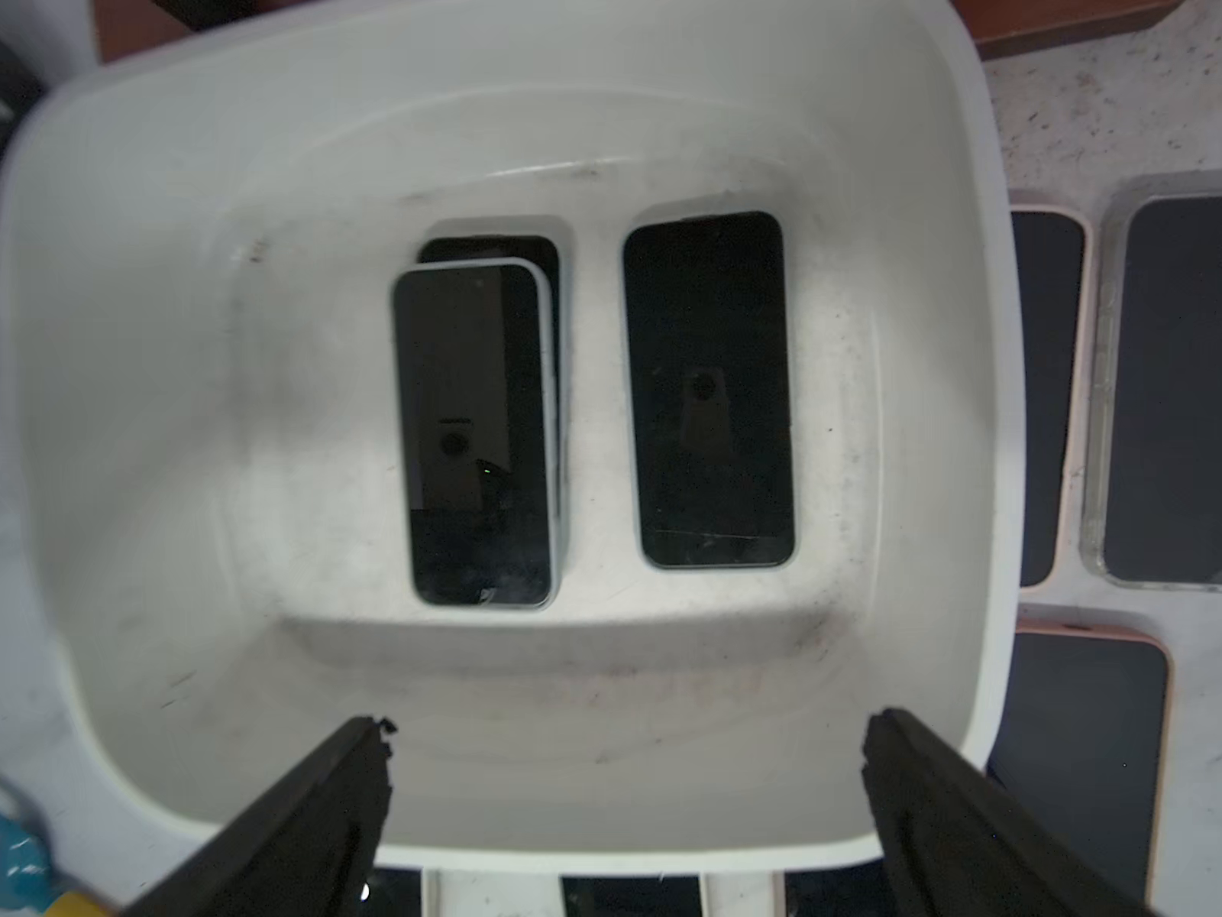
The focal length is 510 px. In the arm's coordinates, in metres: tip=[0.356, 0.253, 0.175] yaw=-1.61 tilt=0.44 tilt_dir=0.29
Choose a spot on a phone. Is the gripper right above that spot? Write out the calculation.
Phone: at (470, 310)
Where the gripper would land: (674, 549)
Offset right in the picture: about -0.096 m
Offset up in the picture: about 0.105 m
Picture right, in the arm's axes = (cos(yaw), sin(yaw)) = (cos(-1.61), sin(-1.61)) = (-0.039, -0.999)
Picture up, in the arm's axes = (-sin(yaw), cos(yaw)) = (0.999, -0.039)
Move = offset right * picture right + offset up * picture up = -0.096 * (-0.039, -0.999) + 0.105 * (0.999, -0.039) = (0.109, 0.092) m
Target = tip + move = (0.356, 0.253) + (0.109, 0.092) = (0.465, 0.345) m
Distance to move = sqrt(0.109^2 + 0.092^2) = 0.143 m
Lined up (within 0.02 m)? 0.143 >= 0.02, so no
